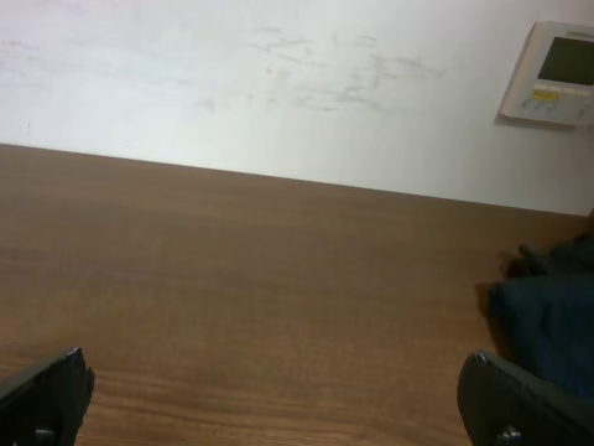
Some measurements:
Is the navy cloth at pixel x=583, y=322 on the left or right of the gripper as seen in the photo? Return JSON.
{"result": "right"}
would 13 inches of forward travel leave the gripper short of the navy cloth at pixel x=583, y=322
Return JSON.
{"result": false}
